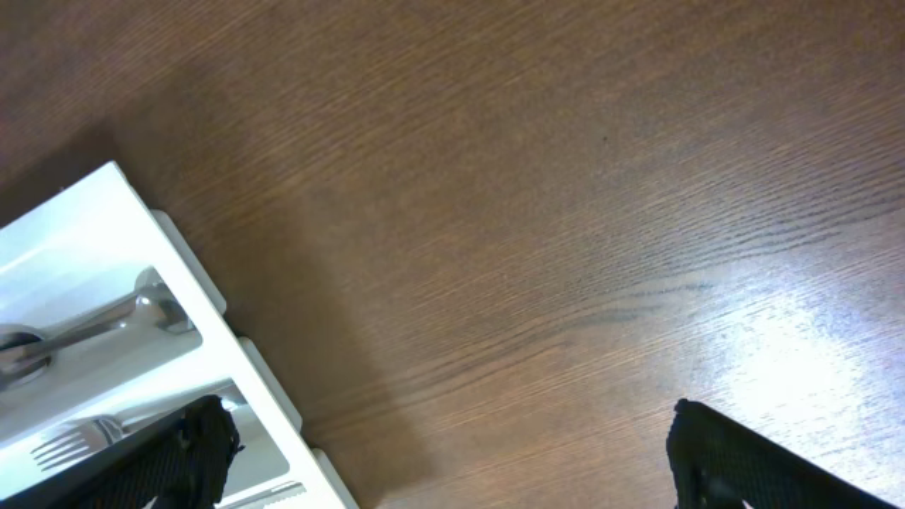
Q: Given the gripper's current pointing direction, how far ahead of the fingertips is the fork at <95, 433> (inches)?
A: 7.0 inches
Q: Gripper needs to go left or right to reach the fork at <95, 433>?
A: left
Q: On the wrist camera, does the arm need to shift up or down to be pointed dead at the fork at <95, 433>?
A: down
